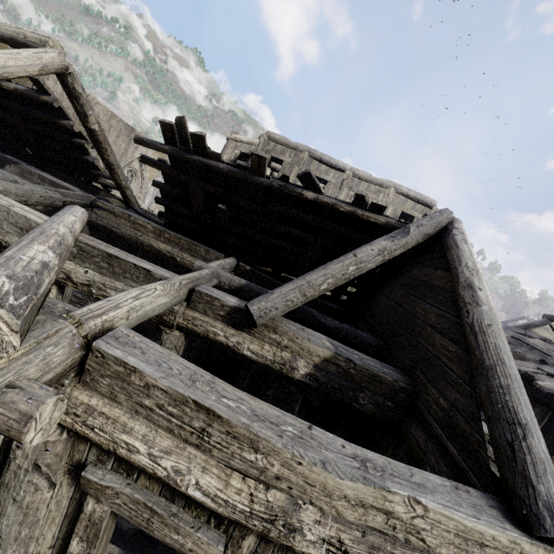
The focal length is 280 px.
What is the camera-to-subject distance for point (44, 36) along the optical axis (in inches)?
232

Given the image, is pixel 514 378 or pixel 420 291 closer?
pixel 514 378

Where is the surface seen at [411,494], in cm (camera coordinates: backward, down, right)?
(-221, 174, 107)

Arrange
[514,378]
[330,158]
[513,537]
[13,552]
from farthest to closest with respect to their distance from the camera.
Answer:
1. [330,158]
2. [514,378]
3. [13,552]
4. [513,537]

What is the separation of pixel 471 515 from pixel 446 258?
4.42 m

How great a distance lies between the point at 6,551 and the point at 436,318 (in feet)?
19.6

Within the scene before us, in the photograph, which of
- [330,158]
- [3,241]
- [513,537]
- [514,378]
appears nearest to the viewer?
[513,537]

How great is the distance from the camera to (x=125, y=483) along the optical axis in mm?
2381

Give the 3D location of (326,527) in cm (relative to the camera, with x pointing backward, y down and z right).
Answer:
(-219, 198, 39)

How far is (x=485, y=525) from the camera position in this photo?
220cm

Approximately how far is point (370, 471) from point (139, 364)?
2.11 meters

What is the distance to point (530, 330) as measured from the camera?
17.3 m

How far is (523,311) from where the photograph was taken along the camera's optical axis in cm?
6203

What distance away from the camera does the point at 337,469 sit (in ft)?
7.36

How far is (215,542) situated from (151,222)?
27.5 feet

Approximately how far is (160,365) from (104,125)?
856 inches

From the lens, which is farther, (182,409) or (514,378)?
(514,378)

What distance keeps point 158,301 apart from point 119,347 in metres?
1.31

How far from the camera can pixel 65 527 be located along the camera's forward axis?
2.49 metres

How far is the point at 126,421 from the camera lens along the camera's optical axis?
226 cm

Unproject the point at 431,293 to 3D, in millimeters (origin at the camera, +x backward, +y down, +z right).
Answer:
(-5473, 333, 3053)

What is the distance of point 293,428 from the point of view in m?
2.42

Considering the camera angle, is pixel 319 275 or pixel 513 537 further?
pixel 319 275
